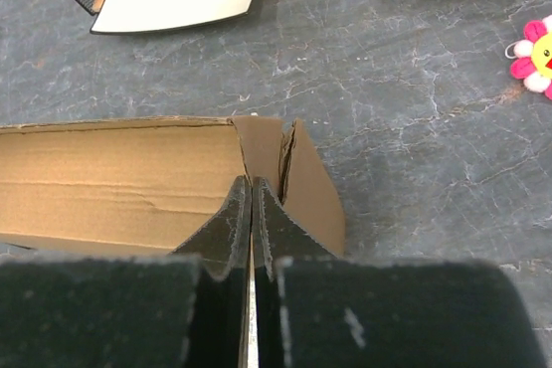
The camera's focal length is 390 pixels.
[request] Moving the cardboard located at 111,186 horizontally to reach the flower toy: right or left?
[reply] right
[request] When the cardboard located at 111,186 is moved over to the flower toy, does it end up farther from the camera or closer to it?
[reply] farther
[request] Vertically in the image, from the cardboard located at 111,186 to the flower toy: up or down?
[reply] up
